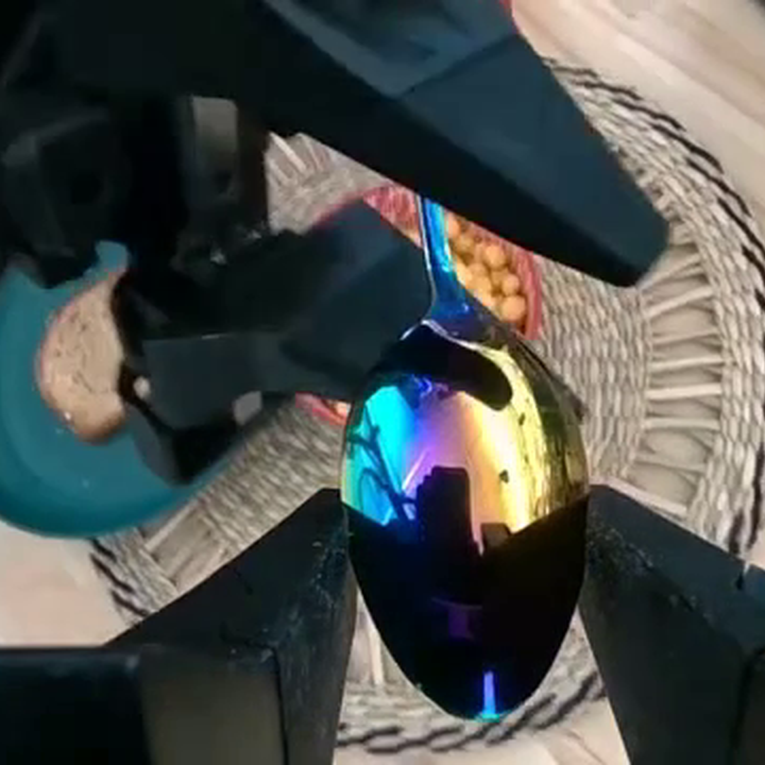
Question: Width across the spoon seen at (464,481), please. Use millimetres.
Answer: 35

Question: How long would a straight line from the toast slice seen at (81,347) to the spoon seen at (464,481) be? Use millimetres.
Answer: 337

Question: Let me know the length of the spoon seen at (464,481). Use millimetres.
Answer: 61

